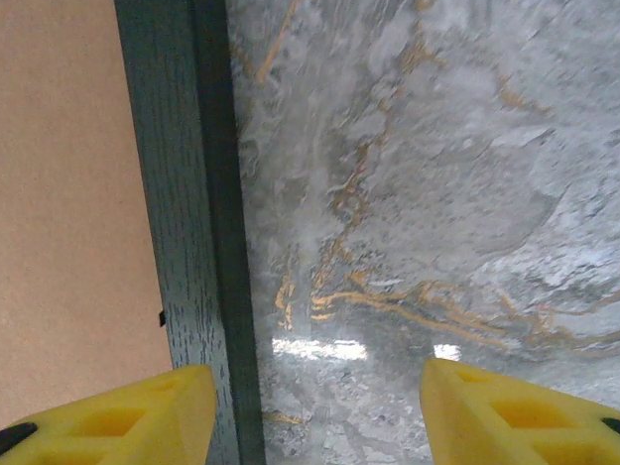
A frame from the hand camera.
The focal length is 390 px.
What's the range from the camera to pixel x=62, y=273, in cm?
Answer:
Close to 13 centimeters.
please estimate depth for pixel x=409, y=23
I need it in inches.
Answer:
Its depth is about 4 inches.
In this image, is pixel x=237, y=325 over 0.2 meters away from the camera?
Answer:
no
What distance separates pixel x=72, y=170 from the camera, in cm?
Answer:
It's roughly 12 centimeters from the lens.
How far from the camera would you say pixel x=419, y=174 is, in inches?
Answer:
About 4 inches from the camera.
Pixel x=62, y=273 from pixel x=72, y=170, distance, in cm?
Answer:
Roughly 4 centimeters in a straight line.
